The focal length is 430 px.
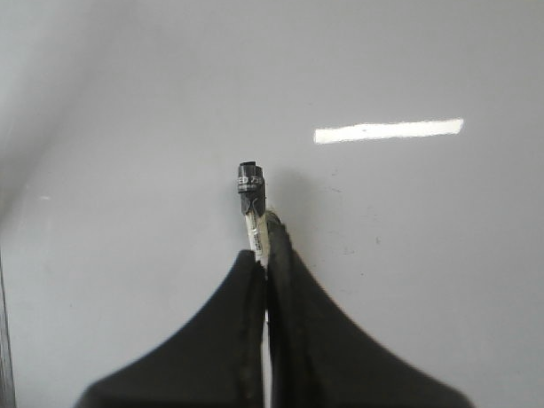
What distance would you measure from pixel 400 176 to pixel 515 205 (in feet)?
0.306

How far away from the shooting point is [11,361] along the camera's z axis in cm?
40.3

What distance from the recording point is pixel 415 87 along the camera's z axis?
1.162 ft

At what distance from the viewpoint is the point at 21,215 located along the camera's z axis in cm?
38.9

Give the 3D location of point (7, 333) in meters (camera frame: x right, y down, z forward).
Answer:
(-0.238, 0.116, 0.400)

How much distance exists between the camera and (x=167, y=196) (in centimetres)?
37.7

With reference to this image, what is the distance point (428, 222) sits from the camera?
0.363 m

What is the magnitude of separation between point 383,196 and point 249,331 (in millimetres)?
296

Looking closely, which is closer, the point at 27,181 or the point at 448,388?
the point at 448,388

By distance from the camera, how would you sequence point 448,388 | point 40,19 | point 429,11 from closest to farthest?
point 448,388
point 429,11
point 40,19

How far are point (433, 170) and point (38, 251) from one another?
0.348 metres

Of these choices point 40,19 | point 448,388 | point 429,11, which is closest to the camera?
point 448,388

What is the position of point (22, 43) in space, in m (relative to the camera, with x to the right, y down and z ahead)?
(-0.221, -0.143, 0.381)

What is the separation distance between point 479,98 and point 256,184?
209mm

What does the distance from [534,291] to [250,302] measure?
345mm

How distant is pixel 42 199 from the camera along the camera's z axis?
38.7 centimetres

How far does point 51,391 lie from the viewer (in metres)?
0.401

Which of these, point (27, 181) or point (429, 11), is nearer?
point (429, 11)

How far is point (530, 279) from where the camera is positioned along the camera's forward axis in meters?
0.361

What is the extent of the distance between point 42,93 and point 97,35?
0.071 m

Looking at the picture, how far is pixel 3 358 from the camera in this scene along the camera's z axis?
40.1 centimetres

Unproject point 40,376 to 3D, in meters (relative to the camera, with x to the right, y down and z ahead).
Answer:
(-0.208, 0.154, 0.401)

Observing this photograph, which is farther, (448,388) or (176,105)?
(176,105)
